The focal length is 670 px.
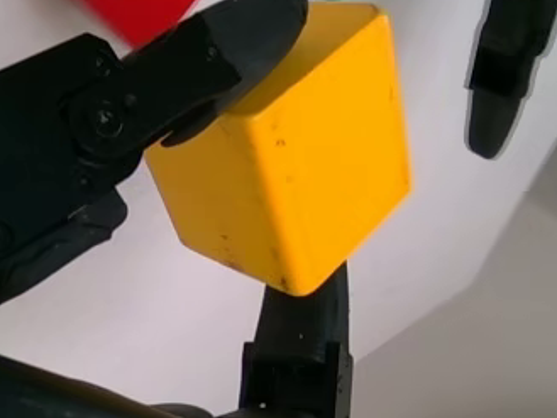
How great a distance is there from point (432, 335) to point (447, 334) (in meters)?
0.028

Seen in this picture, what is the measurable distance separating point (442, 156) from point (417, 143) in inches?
2.75

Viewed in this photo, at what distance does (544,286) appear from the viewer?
44.20 inches

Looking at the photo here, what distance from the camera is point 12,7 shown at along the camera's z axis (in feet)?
0.784

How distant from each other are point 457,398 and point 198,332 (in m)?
0.589

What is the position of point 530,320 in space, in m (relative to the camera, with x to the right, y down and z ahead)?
(0.387, 0.175, 1.071)

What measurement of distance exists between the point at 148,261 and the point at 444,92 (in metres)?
0.297

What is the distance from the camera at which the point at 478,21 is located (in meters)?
0.526

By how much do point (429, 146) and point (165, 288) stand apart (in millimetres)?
295

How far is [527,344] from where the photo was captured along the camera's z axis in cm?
103.9

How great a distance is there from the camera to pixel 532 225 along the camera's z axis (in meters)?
1.214

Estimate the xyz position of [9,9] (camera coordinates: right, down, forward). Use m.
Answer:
(-0.097, -0.073, 0.238)

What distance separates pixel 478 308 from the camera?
1.065 m

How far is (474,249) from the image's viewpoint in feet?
3.092

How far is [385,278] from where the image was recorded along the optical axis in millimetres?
747

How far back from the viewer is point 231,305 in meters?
0.500

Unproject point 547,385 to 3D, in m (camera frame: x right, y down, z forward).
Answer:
(0.387, 0.257, 0.996)

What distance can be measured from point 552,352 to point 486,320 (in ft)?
0.339
